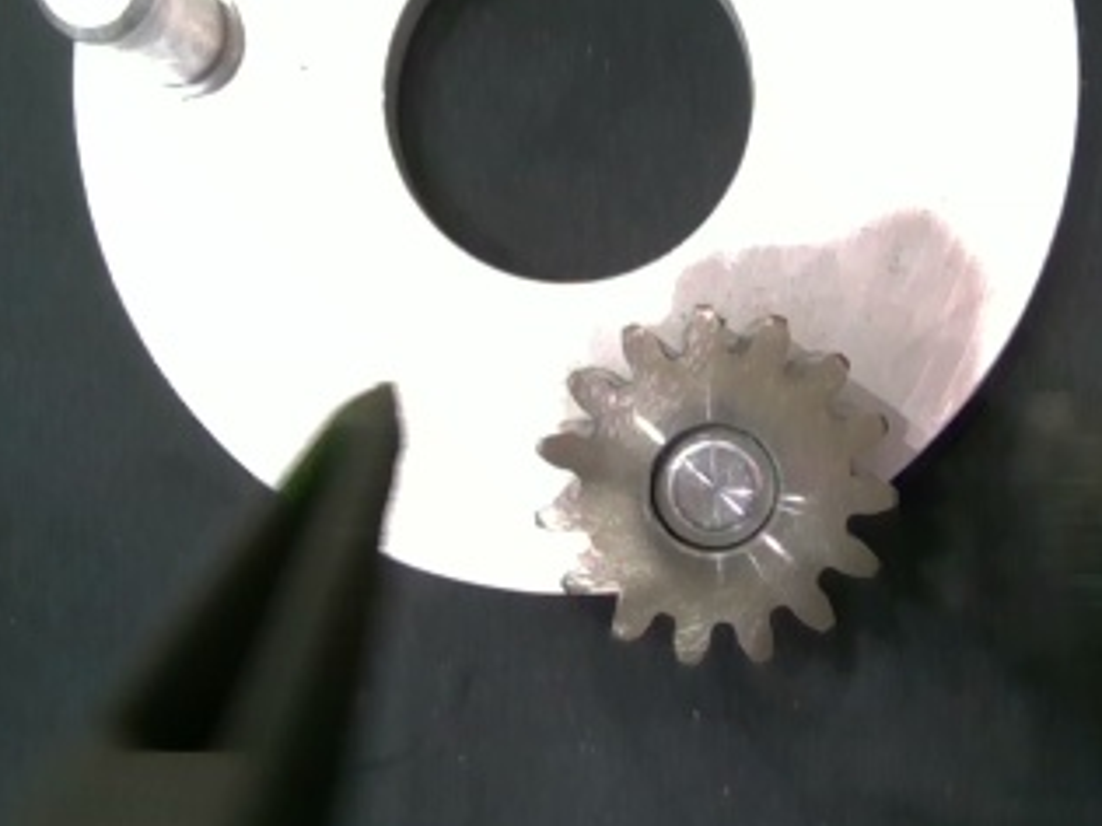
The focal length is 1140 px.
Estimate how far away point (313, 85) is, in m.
0.150
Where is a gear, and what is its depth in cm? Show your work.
Location: (715, 446)
Edges: (563, 493), (877, 477)
Size in the image = √((877 - 563)² + (493 - 477)²) = 314 px
Real size ≈ 3.4 cm
Depth = focal length · real size / size in the image = 1140 · 3.4 / 314 = 12.3 cm
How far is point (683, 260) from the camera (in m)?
0.150
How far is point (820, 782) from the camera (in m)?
0.168
